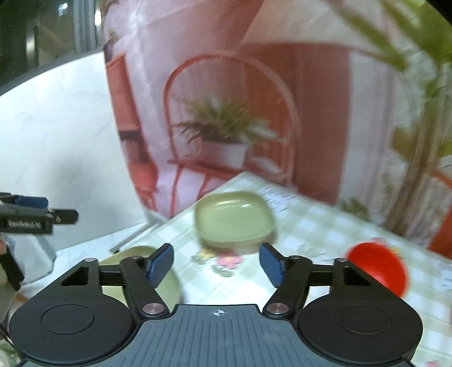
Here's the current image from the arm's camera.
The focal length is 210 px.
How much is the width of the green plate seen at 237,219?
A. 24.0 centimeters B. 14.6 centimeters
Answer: B
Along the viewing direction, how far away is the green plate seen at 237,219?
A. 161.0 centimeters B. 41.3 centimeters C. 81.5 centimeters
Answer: B
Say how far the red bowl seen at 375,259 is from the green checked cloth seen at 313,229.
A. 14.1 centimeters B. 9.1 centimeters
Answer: A
